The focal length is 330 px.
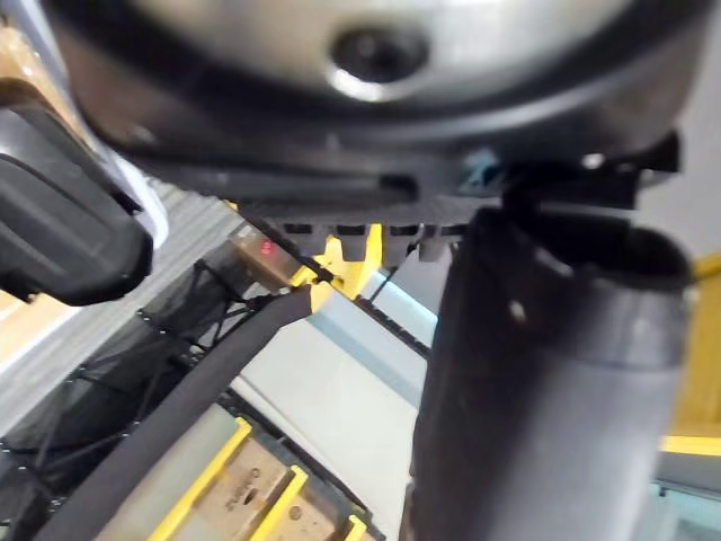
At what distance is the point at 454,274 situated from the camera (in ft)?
0.202

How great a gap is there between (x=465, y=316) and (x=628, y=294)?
23 millimetres

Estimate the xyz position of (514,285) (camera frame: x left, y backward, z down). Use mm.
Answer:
(-20, -50, -1)

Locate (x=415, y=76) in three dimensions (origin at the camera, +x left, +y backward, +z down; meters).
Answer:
(-0.005, -0.046, -0.029)

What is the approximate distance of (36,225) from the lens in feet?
1.212

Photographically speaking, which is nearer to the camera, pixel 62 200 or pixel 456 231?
pixel 456 231

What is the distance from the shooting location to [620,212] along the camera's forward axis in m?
0.049

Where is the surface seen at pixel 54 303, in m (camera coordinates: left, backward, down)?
(0.431, -0.449, 0.018)

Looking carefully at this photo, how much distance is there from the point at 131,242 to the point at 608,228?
577 mm

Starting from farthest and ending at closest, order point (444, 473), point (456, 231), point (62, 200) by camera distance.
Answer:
point (62, 200) > point (456, 231) > point (444, 473)

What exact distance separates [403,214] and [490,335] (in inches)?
1.31

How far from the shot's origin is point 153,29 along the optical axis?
4.1 cm

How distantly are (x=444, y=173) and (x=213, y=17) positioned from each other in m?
0.037

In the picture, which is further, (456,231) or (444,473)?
(456,231)

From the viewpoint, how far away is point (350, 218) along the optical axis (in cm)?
7.5

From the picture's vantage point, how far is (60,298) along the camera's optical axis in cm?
43.2

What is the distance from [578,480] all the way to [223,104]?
0.075 meters

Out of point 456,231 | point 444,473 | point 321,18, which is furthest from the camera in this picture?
point 456,231

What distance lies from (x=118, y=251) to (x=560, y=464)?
569 mm

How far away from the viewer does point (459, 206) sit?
65mm

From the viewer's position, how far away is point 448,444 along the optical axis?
6.2 cm

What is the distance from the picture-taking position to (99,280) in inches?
17.86

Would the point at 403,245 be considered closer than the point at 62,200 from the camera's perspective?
Yes
